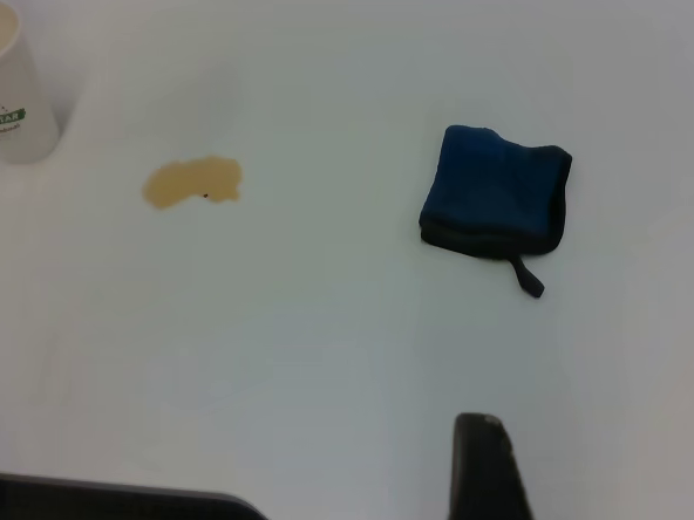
Prompt: Tell me how far it is between the surface at (324, 68) and the surface at (633, 305). Round it.
Response: 35 centimetres.

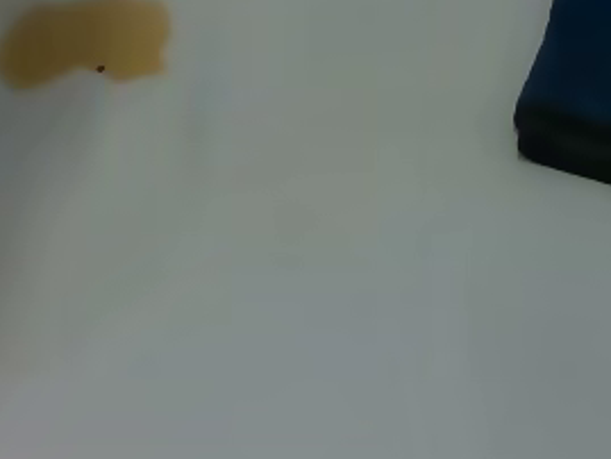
Prompt: Tell me how far it is between the surface at (289, 160) and the surface at (203, 298). Round it.
Response: 7 centimetres.

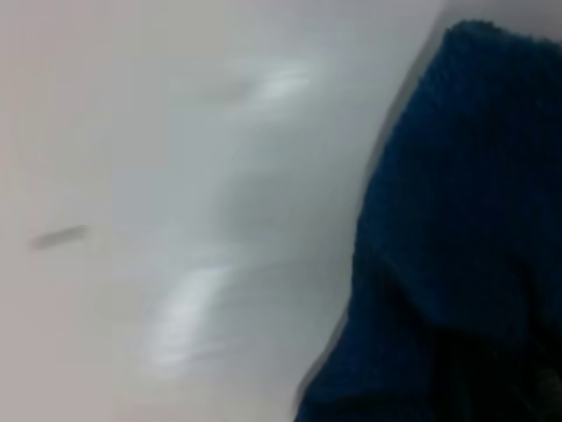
Prompt: Tell me how far it is between the surface at (177, 297) and the surface at (221, 129). Round it.
Response: 4 centimetres.

